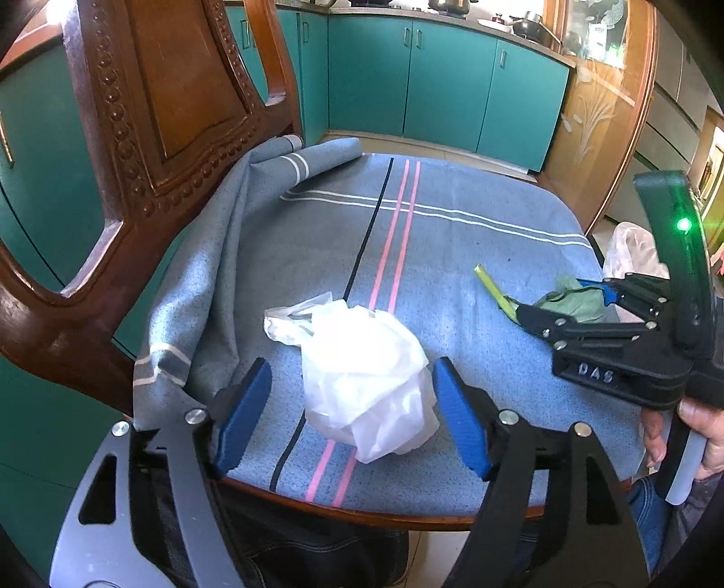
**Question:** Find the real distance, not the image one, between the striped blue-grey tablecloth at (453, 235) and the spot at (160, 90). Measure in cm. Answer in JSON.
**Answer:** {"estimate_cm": 28.1}

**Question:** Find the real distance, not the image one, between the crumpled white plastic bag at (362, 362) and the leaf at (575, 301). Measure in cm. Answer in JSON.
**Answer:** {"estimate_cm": 16.6}

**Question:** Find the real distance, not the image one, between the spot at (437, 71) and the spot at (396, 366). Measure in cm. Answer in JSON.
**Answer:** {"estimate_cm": 149.9}

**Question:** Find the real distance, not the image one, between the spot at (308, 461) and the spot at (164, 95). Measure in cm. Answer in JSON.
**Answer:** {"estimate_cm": 25.5}

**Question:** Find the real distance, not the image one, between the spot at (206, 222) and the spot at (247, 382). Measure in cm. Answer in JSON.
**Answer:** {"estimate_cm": 12.7}

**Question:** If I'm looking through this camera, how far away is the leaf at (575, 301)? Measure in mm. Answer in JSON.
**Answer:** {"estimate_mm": 154}

